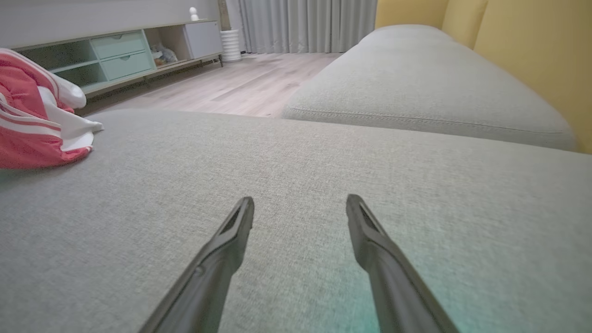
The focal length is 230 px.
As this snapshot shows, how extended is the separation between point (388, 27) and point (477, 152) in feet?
7.416

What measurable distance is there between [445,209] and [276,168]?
0.427 feet

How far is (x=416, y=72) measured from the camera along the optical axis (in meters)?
0.550

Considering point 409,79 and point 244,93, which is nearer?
point 409,79

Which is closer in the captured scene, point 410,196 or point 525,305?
point 525,305

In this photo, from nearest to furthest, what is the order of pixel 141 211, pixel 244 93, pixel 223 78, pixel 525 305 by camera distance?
1. pixel 525 305
2. pixel 141 211
3. pixel 244 93
4. pixel 223 78

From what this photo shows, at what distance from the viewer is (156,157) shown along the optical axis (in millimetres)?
235

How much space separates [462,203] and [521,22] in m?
0.926

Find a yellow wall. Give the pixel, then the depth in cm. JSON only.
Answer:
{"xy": [532, 55], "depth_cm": 57.3}

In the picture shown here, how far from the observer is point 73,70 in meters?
1.715

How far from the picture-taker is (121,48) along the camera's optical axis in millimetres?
1748

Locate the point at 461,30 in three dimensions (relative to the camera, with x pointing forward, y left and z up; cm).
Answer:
(127.7, -95.5, 89.6)

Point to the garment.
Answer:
(32,124)

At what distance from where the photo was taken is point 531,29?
0.599 m

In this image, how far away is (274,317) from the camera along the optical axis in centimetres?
10.3

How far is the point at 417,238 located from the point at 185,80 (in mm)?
2731

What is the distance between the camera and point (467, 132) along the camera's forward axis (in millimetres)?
400

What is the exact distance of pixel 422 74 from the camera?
1.754 feet

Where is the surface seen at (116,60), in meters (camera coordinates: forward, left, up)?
(1.733, 1.409, 0.976)
